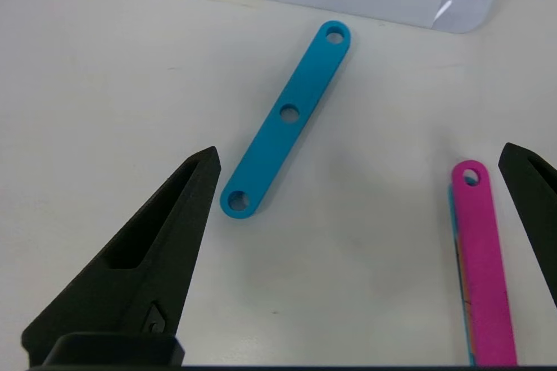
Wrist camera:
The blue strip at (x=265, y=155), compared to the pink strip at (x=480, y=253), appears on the left side in the image.
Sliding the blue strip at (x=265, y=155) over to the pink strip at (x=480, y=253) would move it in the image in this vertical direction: down.
